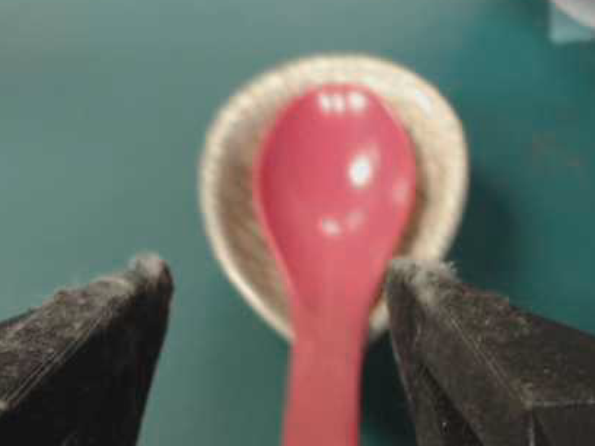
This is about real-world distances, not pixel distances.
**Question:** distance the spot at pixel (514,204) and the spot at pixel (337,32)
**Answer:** Around 90 millimetres.

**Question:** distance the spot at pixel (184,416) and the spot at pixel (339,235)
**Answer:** Around 54 millimetres.

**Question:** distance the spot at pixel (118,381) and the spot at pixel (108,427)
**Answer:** Around 6 millimetres.

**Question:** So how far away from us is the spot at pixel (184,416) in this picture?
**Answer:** Around 212 millimetres.

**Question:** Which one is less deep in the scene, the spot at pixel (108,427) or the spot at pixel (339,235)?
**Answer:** The spot at pixel (108,427).

